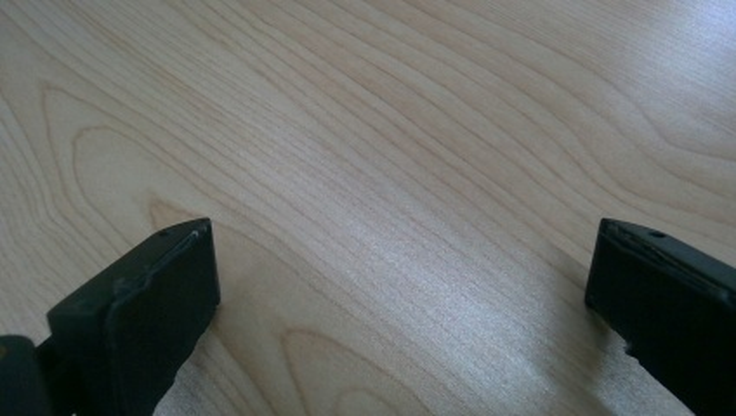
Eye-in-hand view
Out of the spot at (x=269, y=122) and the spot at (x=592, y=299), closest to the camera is the spot at (x=592, y=299).
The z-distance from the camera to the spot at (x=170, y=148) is 12cm.
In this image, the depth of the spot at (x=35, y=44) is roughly 15cm.
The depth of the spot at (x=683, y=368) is 6cm.
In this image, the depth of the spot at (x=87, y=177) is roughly 12cm.
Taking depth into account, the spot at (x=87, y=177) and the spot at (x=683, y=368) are 16cm apart.
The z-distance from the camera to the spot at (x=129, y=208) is 11cm.
